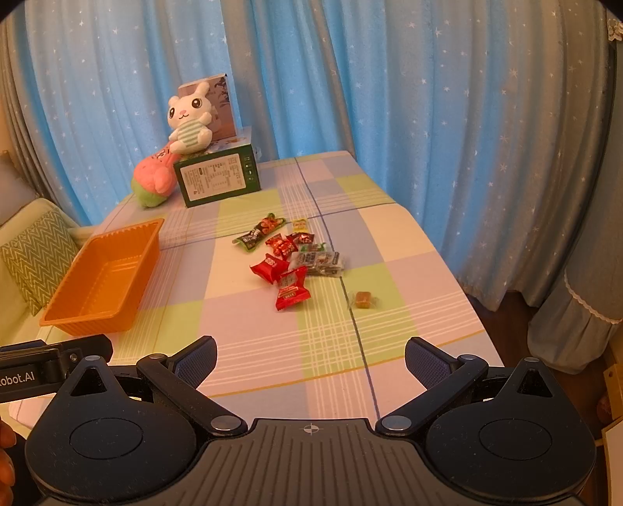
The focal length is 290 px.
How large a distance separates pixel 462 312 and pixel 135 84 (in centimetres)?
121.0

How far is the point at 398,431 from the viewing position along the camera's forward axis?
0.05 m

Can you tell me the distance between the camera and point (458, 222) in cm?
109.2

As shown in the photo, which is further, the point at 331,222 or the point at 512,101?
the point at 512,101

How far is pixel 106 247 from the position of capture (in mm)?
545

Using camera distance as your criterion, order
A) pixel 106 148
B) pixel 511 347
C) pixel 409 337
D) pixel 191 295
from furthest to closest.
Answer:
1. pixel 511 347
2. pixel 106 148
3. pixel 191 295
4. pixel 409 337

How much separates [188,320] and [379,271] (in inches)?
12.02

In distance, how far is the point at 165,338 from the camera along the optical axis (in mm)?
389

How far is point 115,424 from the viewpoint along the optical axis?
48 millimetres

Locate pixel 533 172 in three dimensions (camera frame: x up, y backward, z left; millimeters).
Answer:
(348, -779, -799)

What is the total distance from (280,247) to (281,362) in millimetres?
213

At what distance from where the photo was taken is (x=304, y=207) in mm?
623

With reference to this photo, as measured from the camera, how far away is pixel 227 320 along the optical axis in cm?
40.7

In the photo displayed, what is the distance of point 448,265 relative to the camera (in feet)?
4.09

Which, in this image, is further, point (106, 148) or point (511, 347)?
point (511, 347)

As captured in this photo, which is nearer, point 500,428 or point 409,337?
point 500,428

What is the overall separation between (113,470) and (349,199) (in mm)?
636

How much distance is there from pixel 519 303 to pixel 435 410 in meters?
1.59

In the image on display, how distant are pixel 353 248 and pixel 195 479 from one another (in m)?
0.47

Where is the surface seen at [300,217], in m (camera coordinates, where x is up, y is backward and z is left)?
(0.106, -0.593, 0.021)

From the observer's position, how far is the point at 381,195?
0.63m

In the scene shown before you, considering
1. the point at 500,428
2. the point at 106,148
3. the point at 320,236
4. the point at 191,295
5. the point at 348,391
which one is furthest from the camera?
the point at 106,148

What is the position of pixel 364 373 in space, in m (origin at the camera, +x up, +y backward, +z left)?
(-0.120, -0.320, -0.062)
